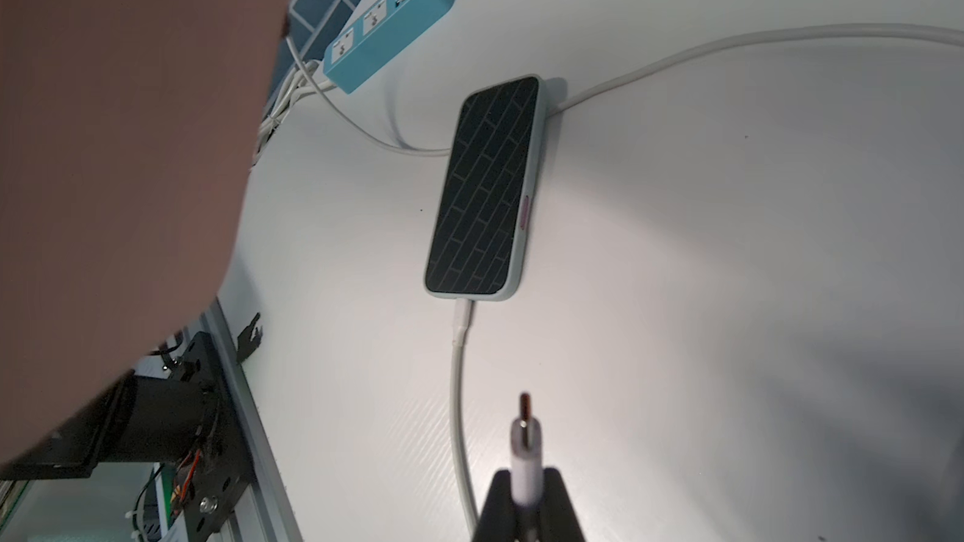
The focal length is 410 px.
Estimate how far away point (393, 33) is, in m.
0.42
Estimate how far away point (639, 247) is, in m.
0.22
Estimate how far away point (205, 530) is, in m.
0.31
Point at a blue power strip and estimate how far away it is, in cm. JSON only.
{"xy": [395, 22], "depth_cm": 40.9}
